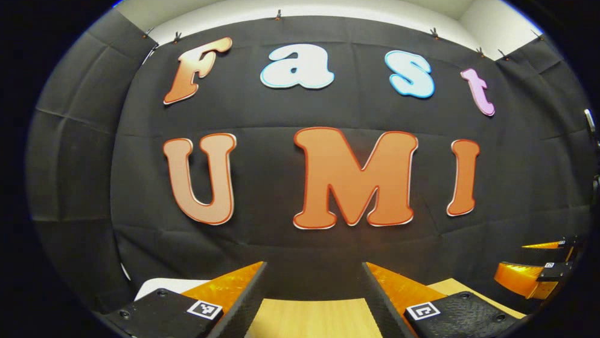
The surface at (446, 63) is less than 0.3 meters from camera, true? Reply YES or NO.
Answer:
NO
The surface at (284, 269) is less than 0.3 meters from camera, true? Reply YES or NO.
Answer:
NO
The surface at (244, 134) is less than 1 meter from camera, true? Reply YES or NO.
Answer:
YES
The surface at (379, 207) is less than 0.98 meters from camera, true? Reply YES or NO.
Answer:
YES
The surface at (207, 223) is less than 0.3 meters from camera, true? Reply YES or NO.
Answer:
NO
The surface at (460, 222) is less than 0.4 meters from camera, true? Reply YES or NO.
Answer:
NO
